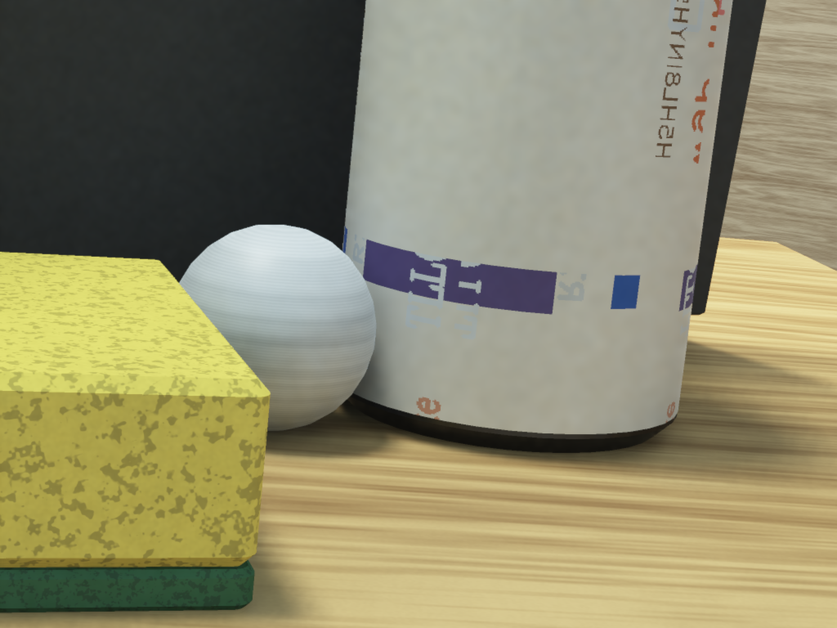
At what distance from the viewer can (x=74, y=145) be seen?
0.364 meters

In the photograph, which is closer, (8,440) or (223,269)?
(8,440)

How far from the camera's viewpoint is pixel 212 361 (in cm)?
24.2

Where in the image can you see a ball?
(288, 316)

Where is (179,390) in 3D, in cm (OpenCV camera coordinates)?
(-3.2, 1.0, 23.0)

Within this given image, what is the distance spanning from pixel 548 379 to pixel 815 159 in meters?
2.423

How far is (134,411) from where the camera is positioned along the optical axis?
0.748 feet

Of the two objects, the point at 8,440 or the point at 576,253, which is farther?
the point at 576,253

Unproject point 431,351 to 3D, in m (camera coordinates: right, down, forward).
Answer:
(0.002, 0.007, 0.333)

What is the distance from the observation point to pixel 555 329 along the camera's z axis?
0.328 m

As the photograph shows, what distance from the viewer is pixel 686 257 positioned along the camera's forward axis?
34.3cm

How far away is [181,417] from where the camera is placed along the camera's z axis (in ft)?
0.755

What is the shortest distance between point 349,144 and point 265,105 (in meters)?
0.024

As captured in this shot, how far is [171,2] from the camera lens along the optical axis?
0.365 meters

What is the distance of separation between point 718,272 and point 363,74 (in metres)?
0.284

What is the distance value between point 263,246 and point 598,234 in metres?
0.063

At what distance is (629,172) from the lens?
32.6 centimetres

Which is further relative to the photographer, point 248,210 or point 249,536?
point 248,210
